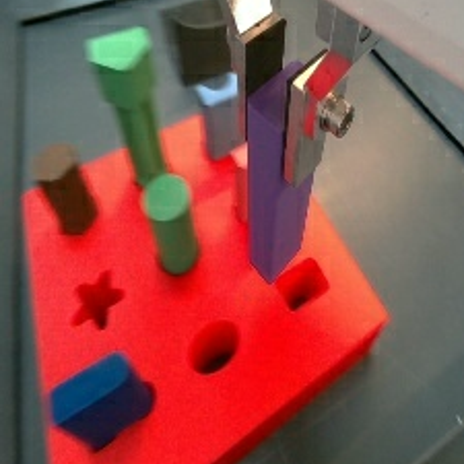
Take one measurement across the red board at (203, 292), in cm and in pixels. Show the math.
Actual span ≈ 24.8 cm
Edge pixels: (35, 311), (361, 276)
Apparent span = √((361 - 35)² + (311 - 276)²) = 328 px
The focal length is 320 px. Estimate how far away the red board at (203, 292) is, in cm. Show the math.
Distance from the camera = focal length × actual span / apparent span = 320 × 24.8 / 328 = 24.2 cm
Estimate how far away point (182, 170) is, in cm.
30.7
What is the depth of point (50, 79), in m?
0.457
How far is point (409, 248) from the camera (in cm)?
32.7
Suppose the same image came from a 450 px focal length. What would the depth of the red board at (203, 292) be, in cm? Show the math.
Distance from the camera = focal length × actual span / apparent span = 450 × 24.8 / 328 = 34.0 cm
